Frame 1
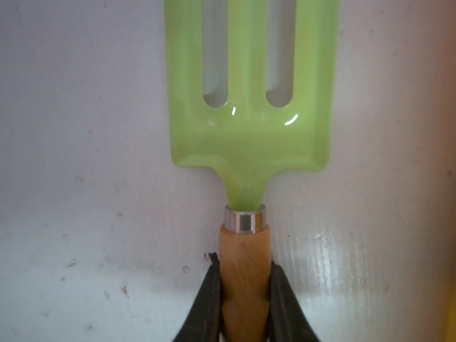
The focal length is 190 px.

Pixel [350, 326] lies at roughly 9.4 cm from the camera.
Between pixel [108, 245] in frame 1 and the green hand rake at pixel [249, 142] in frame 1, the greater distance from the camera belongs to pixel [108, 245] in frame 1.
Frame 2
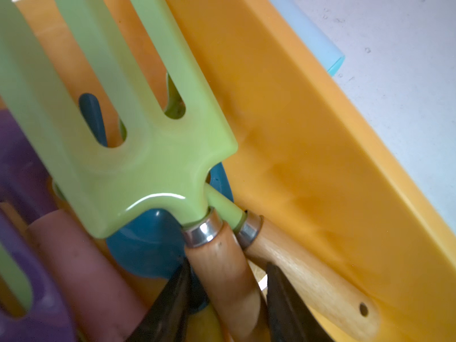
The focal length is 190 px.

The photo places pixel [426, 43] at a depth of 15.7 cm.
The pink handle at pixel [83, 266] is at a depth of 8.6 cm.
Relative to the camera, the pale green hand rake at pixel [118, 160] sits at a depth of 6.5 cm.
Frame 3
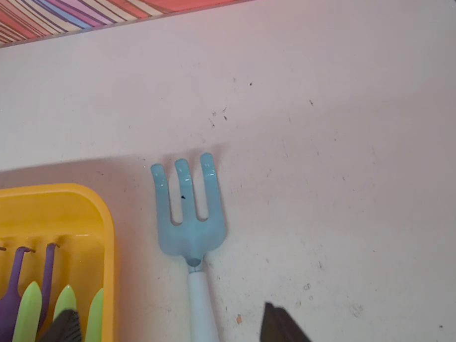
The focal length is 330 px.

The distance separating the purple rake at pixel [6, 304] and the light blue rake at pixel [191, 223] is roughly 18.1 cm.
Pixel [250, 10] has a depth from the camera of 47.4 cm.
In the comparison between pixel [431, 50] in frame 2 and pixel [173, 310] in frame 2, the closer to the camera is pixel [173, 310] in frame 2.
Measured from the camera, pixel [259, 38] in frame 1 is 7.9 cm away.
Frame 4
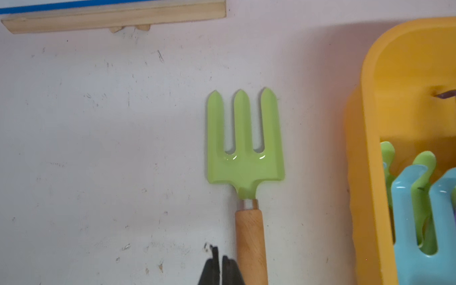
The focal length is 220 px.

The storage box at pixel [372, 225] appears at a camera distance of 14.0 cm.
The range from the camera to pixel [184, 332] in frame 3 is 29.7 cm.
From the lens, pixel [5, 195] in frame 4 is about 20.6 cm away.
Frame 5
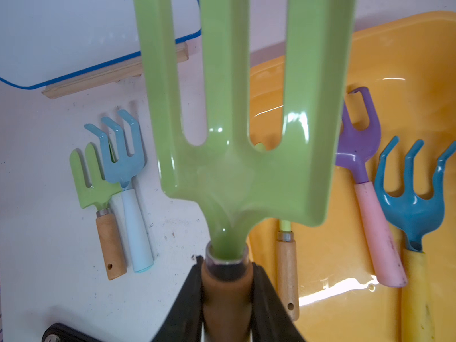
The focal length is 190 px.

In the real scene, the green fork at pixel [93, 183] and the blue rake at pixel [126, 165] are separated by 6.0 cm, point to point.
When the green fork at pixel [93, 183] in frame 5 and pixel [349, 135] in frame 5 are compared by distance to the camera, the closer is pixel [349, 135] in frame 5.
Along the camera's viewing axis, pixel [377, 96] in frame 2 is 14.5 cm out.
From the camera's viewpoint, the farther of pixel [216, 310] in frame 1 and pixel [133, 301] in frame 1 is pixel [133, 301] in frame 1.
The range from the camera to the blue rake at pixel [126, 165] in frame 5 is 27.7 cm.
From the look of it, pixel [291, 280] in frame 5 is 22.1 cm from the camera.
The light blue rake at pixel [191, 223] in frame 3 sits 33.2 cm from the camera.
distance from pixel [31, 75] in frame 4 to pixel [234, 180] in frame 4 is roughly 24.9 cm
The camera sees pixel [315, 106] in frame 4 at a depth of 22.4 cm.
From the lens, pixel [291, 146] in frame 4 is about 21.4 cm away.
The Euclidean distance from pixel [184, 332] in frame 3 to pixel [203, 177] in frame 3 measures 13.6 cm.
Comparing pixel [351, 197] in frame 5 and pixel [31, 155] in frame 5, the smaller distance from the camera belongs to pixel [351, 197] in frame 5.
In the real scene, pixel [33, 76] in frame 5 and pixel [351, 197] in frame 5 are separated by 44.6 cm, point to point.
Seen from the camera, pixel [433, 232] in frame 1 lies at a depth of 8.1 cm.
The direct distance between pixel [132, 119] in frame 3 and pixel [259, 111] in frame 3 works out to 15.4 cm.
